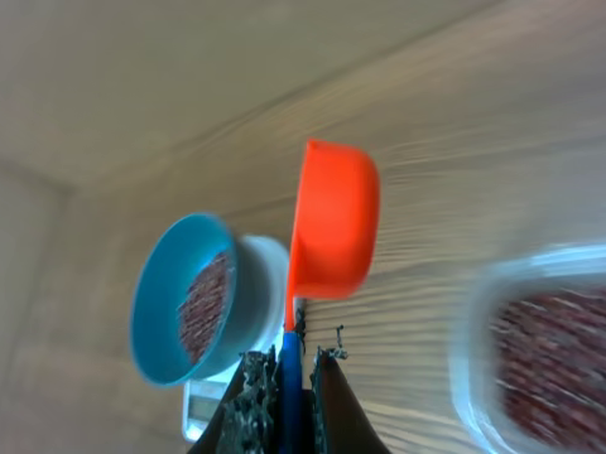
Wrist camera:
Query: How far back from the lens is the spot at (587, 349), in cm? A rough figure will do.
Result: approximately 23 cm
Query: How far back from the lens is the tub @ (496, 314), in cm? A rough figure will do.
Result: approximately 26 cm
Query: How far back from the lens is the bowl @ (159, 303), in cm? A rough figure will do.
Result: approximately 46 cm
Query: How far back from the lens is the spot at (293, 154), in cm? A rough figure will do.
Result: approximately 52 cm
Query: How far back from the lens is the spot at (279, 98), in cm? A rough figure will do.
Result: approximately 58 cm
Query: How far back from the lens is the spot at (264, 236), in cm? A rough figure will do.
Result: approximately 50 cm
